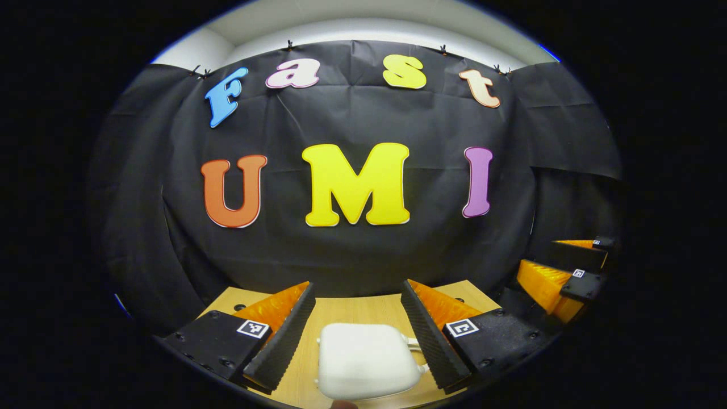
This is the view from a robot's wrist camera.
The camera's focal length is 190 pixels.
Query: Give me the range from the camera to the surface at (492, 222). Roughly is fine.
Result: 61 centimeters.
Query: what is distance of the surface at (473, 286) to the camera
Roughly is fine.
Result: 63 centimeters.
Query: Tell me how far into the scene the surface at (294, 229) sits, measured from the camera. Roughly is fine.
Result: 57 centimeters.
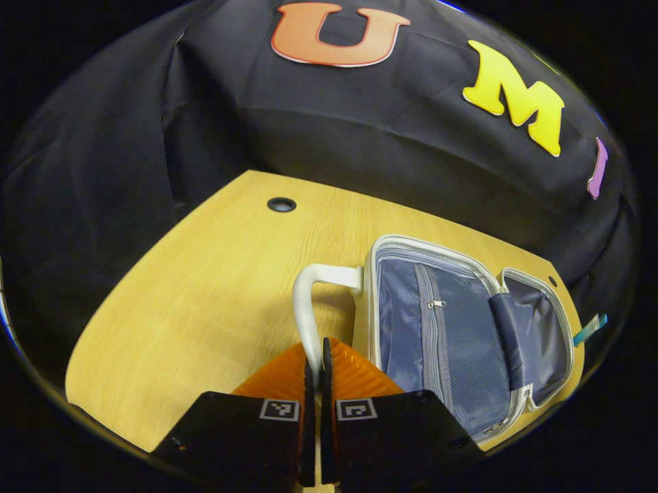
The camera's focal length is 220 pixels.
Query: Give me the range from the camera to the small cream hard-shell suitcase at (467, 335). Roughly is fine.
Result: 18 centimeters.
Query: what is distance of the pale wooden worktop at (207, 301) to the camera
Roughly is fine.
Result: 19 centimeters.
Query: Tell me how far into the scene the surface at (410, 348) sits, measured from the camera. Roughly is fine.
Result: 16 centimeters.
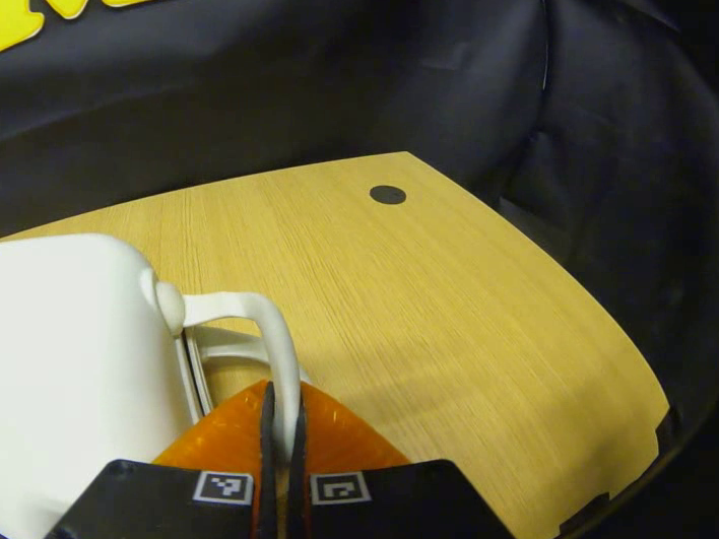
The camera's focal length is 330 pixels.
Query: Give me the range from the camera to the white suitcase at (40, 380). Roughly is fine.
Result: 8 centimeters.
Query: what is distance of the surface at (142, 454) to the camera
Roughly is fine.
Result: 9 centimeters.
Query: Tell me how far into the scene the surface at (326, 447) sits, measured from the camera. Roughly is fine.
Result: 9 centimeters.
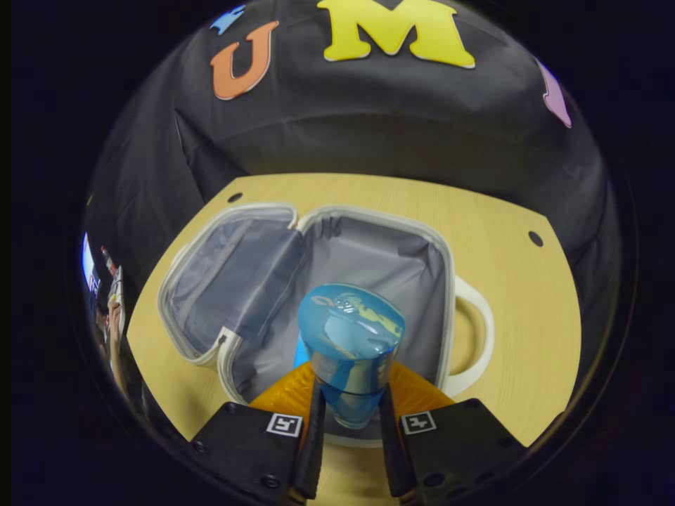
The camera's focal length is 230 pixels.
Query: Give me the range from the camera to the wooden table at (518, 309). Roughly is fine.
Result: 25 centimeters.
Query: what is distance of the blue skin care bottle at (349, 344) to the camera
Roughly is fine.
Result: 7 centimeters.
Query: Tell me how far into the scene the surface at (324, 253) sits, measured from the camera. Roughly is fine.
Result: 33 centimeters.
